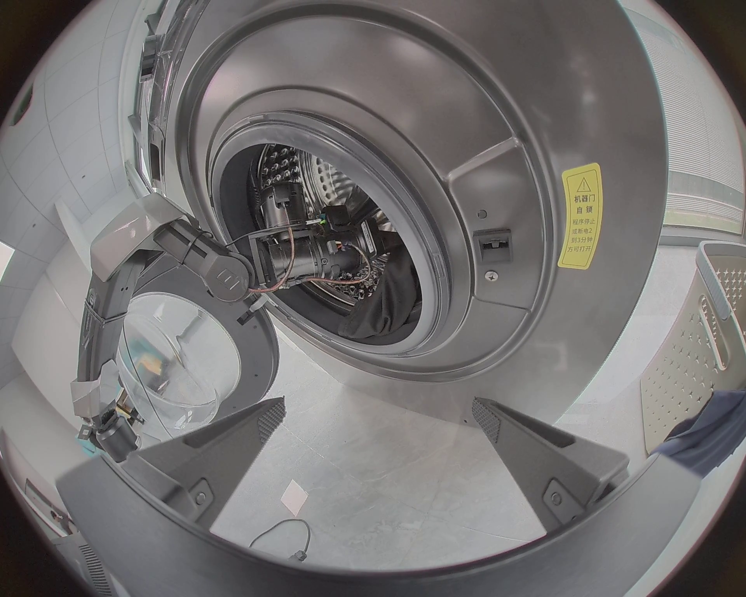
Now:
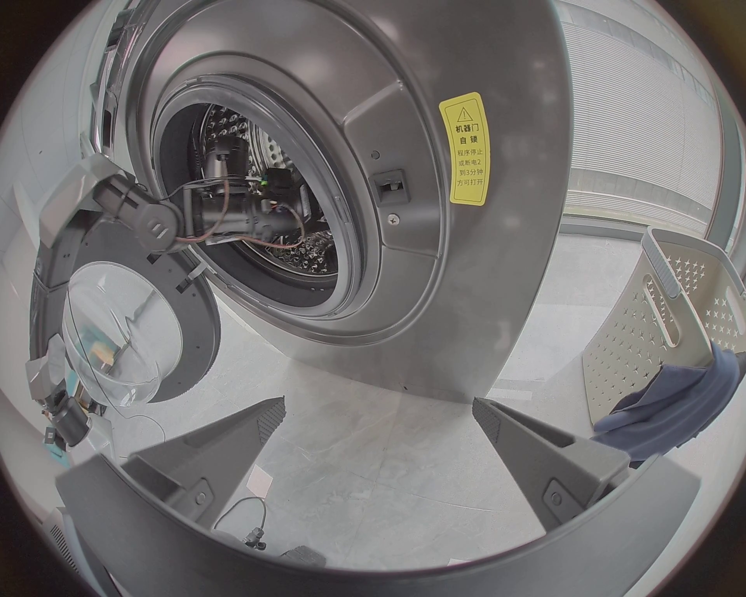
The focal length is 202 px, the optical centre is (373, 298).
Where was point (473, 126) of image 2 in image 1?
[590, 197]
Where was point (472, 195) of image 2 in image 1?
[578, 260]
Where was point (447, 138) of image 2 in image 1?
[565, 207]
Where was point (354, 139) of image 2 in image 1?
[459, 197]
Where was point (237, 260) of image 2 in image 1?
[298, 294]
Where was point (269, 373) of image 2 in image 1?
[321, 397]
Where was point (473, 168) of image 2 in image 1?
[584, 236]
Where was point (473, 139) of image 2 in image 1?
[589, 209]
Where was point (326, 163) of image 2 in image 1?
[425, 218]
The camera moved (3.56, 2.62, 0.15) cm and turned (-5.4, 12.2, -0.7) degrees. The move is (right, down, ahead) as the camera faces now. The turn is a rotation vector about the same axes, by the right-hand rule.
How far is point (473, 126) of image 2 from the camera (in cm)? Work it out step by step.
Match in image 1: (590, 197)
Lens distortion: too large to triangulate
Estimated depth ≈ 6.5 cm
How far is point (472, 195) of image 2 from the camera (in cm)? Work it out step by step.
Match in image 1: (578, 260)
Lens distortion: too large to triangulate
Estimated depth ≈ 9.0 cm
